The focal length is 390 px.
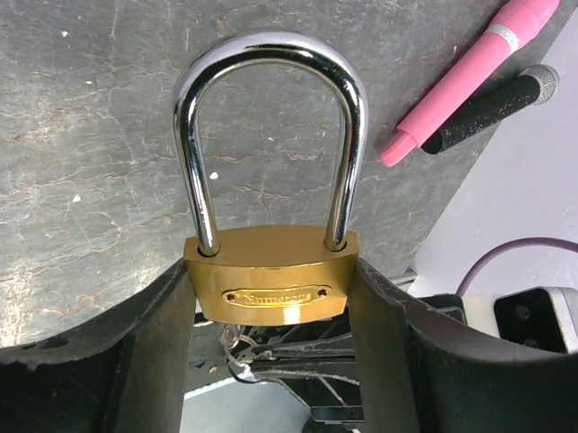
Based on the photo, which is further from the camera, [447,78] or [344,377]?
[447,78]

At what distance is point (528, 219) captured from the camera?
0.607 meters

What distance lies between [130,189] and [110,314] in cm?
18.6

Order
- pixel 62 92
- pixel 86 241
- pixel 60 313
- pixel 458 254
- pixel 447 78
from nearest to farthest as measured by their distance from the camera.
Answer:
pixel 62 92 → pixel 86 241 → pixel 60 313 → pixel 447 78 → pixel 458 254

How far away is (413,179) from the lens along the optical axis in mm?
511

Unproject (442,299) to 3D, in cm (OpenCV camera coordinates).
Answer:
(9.2, 5.0, 23.6)

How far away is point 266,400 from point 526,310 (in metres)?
0.493

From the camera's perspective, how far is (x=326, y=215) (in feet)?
1.407

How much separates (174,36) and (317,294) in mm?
175

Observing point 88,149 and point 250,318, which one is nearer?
point 250,318

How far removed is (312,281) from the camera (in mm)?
131

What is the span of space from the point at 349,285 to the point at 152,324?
0.071 meters

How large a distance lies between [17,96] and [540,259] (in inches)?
26.31

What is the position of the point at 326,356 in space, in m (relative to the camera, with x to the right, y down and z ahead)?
(0.019, 0.072, 0.199)

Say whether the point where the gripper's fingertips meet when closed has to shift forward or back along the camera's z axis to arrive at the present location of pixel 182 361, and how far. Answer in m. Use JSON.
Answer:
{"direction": "back", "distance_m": 0.033}

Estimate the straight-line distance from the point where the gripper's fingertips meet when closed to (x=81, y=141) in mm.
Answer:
150

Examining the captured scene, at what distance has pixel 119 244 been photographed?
0.916 feet

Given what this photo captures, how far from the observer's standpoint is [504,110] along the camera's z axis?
0.470 m

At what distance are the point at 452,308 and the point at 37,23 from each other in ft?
0.863

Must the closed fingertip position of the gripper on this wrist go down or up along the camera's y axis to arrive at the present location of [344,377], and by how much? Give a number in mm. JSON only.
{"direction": "down", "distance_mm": 64}

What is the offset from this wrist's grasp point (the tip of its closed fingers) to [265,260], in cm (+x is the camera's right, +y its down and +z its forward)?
(-0.2, -0.5, -2.3)

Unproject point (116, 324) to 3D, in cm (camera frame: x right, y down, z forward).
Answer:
(-3.8, 2.3, 8.3)

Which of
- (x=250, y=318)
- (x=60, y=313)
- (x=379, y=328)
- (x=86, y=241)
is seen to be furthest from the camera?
(x=60, y=313)

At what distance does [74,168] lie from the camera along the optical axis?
0.229 meters

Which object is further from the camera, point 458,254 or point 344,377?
point 458,254

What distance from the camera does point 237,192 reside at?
0.324 metres

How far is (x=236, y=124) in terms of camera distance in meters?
0.286
